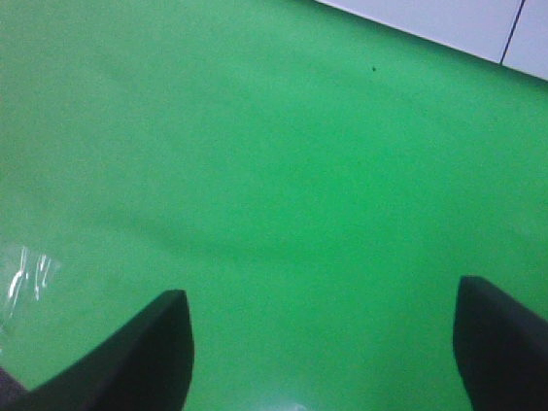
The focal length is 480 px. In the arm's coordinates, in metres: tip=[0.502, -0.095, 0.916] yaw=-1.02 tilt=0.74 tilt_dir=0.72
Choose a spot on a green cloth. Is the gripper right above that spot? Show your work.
Green cloth: at (231, 141)
Spot straight below the gripper: (349, 349)
Offset right in the image ≈ -0.071 m
Offset up in the image ≈ 0.128 m
Image right, in the arm's axes = (cos(yaw), sin(yaw)) = (cos(-1.02), sin(-1.02)) = (0.523, -0.852)
Image up, in the arm's axes = (-sin(yaw), cos(yaw)) = (0.852, 0.523)
Move = offset right × image right + offset up × image up = -0.071 × (0.523, -0.852) + 0.128 × (0.852, 0.523) = (0.072, 0.127) m
Goal = tip + move = (0.502, -0.095) + (0.072, 0.127) = (0.574, 0.032) m
Distance to move = √(0.072² + 0.127²) = 0.146 m
Lined up (within 0.02 m)? 0.146 ≥ 0.02, so no
